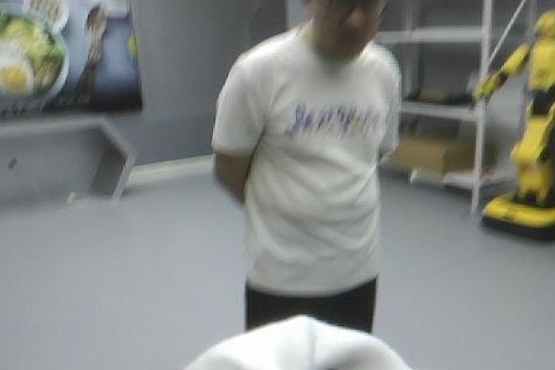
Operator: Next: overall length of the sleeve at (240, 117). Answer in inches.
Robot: 7.7 inches
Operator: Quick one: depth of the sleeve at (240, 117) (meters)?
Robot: 1.361 meters
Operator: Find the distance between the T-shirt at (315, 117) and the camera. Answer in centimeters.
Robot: 134.7 centimeters
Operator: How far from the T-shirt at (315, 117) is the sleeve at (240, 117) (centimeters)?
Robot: 17.3 centimeters
